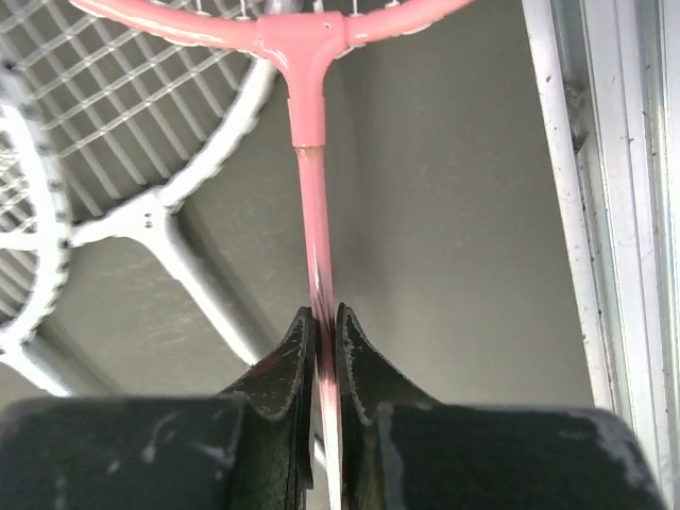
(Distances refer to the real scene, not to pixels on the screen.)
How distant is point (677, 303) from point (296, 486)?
17.0 centimetres

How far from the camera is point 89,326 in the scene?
0.560 feet

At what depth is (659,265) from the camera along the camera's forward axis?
0.511 ft

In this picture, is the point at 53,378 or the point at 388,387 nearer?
the point at 388,387

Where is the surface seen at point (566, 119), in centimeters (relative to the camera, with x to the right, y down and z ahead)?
(7.0, -4.3, 12.7)

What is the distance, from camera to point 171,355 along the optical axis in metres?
0.176

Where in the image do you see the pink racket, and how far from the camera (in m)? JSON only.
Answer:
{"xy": [303, 43], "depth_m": 0.094}

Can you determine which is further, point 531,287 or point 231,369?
point 231,369

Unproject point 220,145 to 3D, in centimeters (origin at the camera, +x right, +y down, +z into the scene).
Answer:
(-3.6, -3.4, 12.5)

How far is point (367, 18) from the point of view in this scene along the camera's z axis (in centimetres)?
9.4

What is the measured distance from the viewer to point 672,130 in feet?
0.427

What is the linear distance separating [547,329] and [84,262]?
180 mm

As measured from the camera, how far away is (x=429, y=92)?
0.407 ft

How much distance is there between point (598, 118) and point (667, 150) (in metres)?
0.027

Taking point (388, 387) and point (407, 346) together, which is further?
point (407, 346)

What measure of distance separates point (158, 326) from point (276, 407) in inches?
4.70

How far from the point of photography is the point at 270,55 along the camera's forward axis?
0.317 ft

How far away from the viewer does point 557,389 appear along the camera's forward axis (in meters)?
0.177
